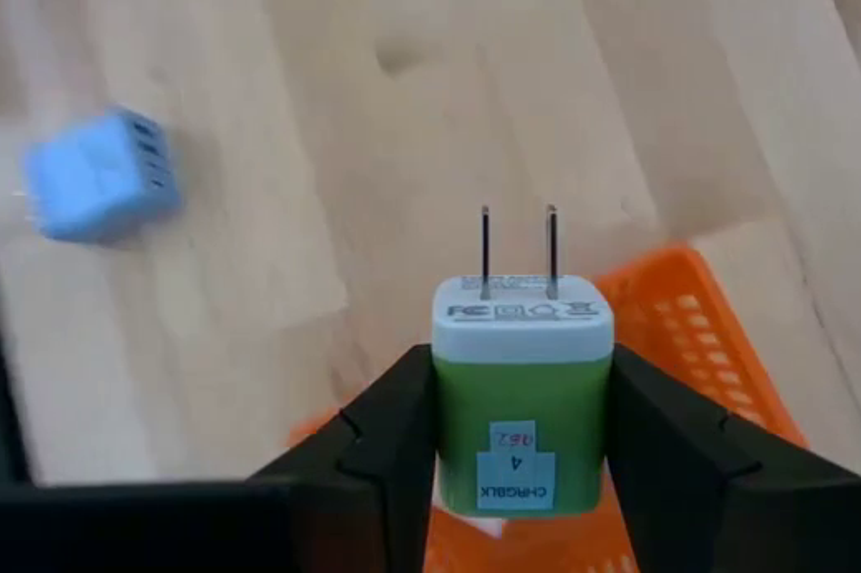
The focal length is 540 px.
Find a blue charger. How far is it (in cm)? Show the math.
Position in the image: (101, 176)
Edge pixels: (75, 126), (126, 236)
Span in pixels = √((126 - 75)² + (236 - 126)²) = 121 px
Physical span ≈ 5.3 cm
Distance = focal length × physical span / span in pixels = 540 × 5.3 / 121 = 23.7 cm
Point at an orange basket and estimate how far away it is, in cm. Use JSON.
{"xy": [711, 341], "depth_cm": 20.3}
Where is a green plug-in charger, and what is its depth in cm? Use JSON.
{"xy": [522, 409], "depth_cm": 8.9}
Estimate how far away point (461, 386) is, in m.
0.088
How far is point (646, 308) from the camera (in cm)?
21.3
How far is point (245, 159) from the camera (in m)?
0.257
